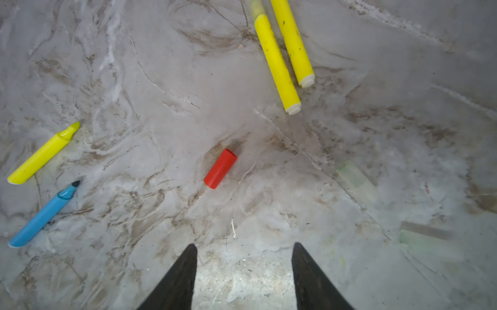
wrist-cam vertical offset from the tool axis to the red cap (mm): up by 6
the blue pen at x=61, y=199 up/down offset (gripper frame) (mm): down by 54
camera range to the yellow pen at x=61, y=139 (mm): 217
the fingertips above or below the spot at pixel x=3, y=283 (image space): above
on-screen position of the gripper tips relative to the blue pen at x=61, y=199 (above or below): below
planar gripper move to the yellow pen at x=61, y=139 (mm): left by 226, then up by 5
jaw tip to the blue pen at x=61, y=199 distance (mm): 250
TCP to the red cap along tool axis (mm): 87
